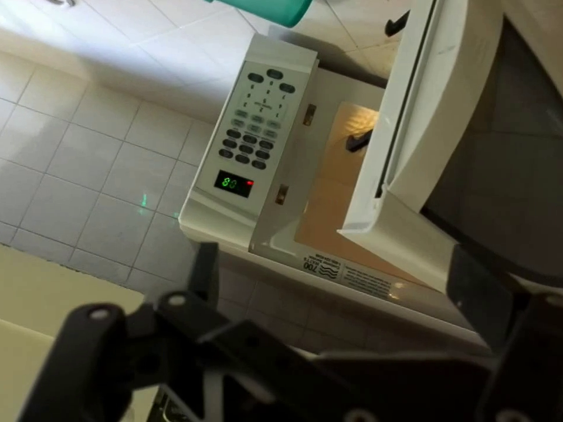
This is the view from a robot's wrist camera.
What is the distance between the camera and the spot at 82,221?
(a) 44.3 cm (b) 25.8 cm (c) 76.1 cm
(c) 76.1 cm

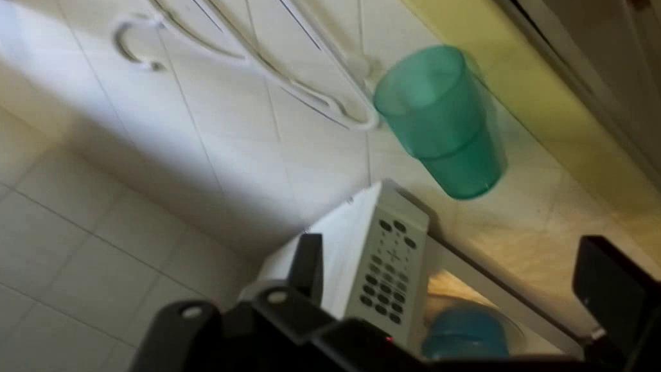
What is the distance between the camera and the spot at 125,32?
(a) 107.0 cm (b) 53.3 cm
(b) 53.3 cm

